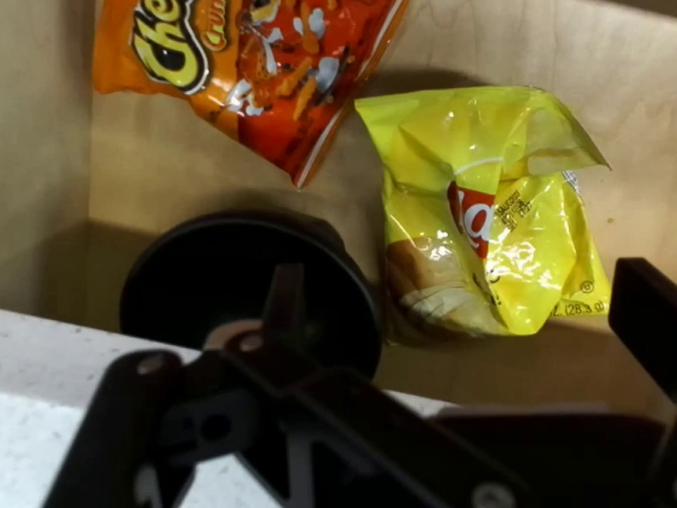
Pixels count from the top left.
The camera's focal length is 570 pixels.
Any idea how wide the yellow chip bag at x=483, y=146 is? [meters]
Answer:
approx. 0.102 meters
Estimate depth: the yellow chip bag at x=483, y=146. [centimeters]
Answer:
approx. 24.9 centimeters
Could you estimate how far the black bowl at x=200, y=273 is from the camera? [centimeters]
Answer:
approx. 25.4 centimeters
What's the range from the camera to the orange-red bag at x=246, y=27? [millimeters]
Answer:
approx. 234 millimeters
